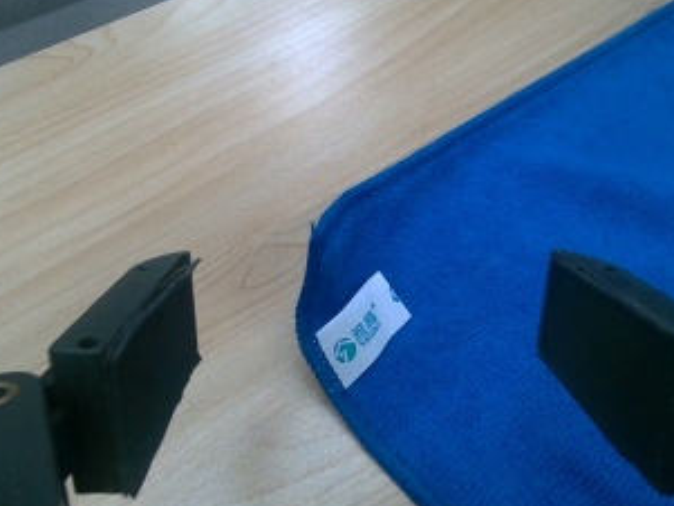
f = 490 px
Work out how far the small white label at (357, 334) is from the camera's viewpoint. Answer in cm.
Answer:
around 15.8 cm
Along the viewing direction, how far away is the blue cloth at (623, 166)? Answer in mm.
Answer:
around 204 mm
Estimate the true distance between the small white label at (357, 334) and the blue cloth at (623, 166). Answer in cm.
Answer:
around 14.1 cm
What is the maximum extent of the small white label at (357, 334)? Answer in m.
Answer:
around 0.032 m
